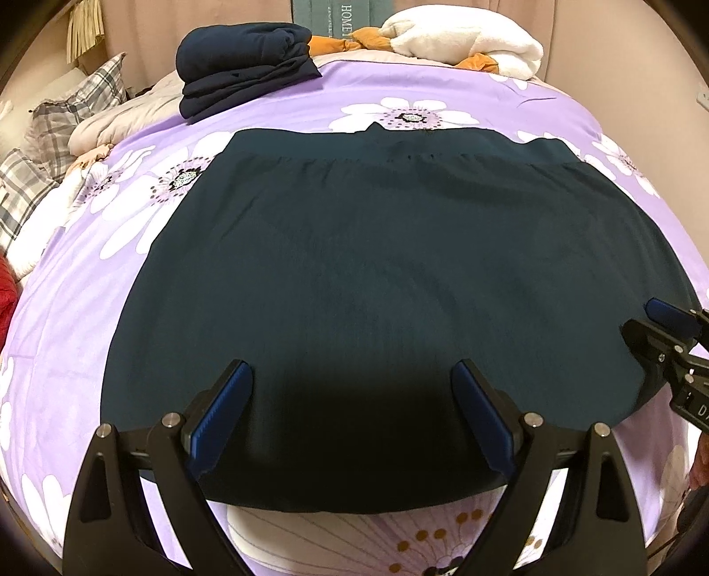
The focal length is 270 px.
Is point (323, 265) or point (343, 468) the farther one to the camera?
point (323, 265)

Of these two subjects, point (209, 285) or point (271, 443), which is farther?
point (209, 285)

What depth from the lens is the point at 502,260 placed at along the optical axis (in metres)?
0.149

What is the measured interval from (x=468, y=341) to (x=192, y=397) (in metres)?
0.135

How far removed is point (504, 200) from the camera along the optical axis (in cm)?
18.2

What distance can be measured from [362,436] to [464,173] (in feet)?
0.681

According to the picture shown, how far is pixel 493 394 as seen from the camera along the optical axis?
81 mm

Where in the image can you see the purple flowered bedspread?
(79, 275)

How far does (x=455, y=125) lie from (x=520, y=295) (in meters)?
0.326

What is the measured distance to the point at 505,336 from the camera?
0.396ft

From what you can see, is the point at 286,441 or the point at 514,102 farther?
the point at 514,102

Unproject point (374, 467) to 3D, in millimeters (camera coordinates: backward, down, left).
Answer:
(-92, 72, -8)

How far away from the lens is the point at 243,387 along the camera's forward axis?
10.0 cm

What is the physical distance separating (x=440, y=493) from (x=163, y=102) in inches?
33.88

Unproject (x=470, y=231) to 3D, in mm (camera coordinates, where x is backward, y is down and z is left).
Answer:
(-165, -38, -76)

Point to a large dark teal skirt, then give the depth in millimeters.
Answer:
[377, 275], 147 millimeters

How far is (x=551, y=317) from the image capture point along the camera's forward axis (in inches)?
4.89

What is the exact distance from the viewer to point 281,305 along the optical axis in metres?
0.137

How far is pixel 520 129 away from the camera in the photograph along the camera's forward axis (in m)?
0.357
